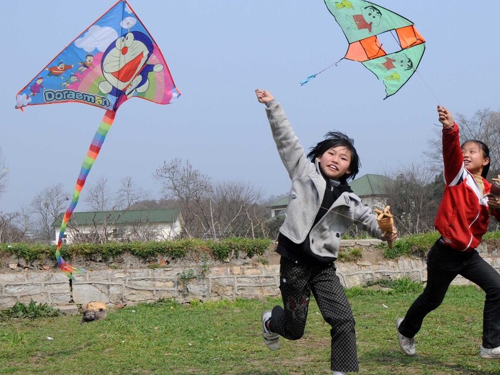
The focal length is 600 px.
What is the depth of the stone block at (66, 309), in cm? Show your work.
Opposite edges: (54, 307), (77, 307)
True size ~ 34.0 cm
Apparent size = 77 - 54 = 23 px
Distance from the camera = focal length * true size / apparent size = 600 * 34.0 / 23 = 887.0 cm
